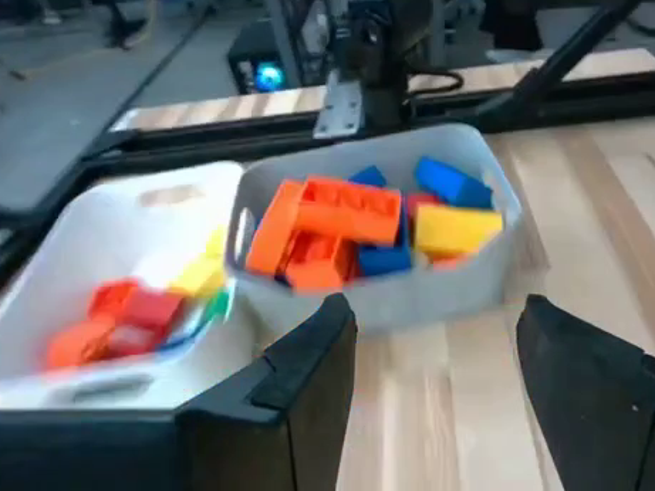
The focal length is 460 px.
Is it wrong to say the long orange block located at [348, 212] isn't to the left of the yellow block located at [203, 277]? no
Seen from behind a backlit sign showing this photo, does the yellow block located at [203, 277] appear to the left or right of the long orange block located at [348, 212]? right
